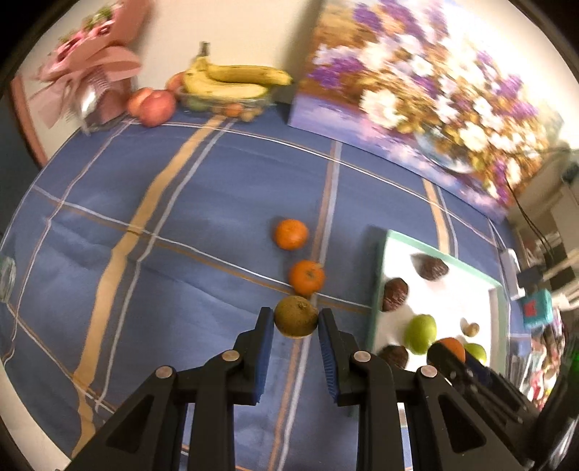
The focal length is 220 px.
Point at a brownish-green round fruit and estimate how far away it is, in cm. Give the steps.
Location: (294, 314)
Endpoints: (279, 301), (311, 333)
Size in the image = √((311 - 279)² + (333 - 301)²) = 45 px
Real size ≈ 2.5 cm
Depth = focal length × real size / size in the image = 220 × 2.5 / 45 = 12.2 cm
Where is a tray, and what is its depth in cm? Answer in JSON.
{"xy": [467, 293], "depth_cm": 28.7}
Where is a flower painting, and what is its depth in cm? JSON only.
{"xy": [402, 84], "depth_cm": 26.2}
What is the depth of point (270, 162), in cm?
31.1
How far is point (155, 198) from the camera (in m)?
0.250
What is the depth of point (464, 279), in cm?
29.6
